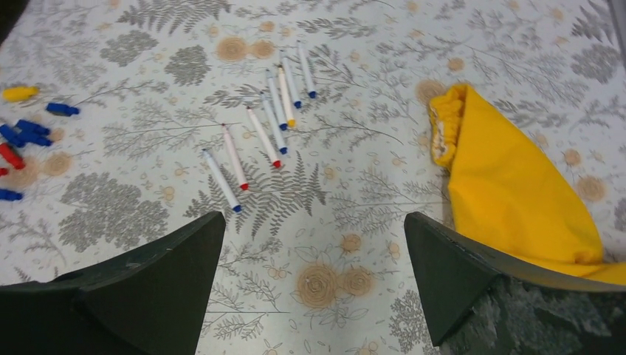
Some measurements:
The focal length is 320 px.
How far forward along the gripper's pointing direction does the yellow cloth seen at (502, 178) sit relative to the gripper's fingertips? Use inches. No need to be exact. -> 5in.
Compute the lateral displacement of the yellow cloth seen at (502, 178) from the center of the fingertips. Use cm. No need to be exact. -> 19cm right.
